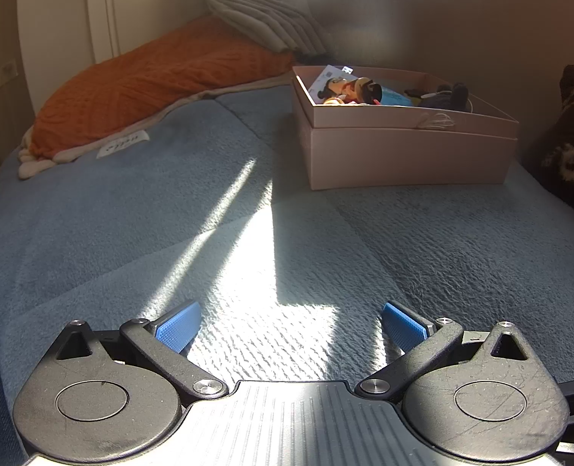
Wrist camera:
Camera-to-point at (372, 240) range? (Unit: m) 0.177m
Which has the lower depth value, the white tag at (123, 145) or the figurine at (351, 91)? the figurine
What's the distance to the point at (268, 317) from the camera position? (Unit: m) 0.142m
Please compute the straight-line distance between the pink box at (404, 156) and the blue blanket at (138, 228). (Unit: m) 0.215m
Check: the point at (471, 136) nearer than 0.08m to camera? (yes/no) no
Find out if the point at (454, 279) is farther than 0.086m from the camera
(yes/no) yes
